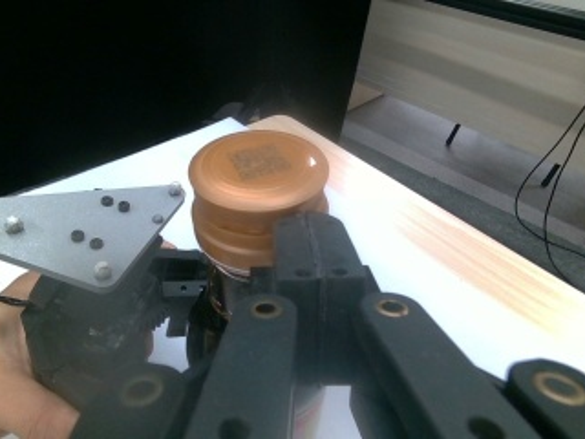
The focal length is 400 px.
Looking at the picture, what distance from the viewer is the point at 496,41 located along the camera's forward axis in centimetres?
124.8

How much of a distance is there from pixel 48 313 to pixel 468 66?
146.1 cm

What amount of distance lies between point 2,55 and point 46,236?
0.777 metres

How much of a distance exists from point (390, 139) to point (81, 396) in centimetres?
183.2

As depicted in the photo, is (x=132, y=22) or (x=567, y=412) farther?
(x=132, y=22)

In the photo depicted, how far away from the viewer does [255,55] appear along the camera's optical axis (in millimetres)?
1144

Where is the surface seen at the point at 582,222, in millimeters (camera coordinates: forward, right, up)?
(1499, 1047, -10)

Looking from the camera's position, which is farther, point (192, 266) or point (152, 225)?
point (192, 266)

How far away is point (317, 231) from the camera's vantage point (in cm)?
10.0

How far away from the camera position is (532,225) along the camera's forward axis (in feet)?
4.876

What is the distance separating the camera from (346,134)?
1.885 metres

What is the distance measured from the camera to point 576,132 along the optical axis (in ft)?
4.050

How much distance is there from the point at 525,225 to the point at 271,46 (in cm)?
109.6

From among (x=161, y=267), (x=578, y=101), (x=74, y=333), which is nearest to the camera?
(x=74, y=333)

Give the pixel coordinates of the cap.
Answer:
[258, 180]

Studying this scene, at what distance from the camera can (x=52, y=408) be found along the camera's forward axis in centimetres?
16.4

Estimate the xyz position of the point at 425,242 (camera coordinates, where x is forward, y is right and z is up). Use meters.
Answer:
(0.461, 0.150, -0.026)

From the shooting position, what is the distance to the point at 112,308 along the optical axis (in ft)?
0.562
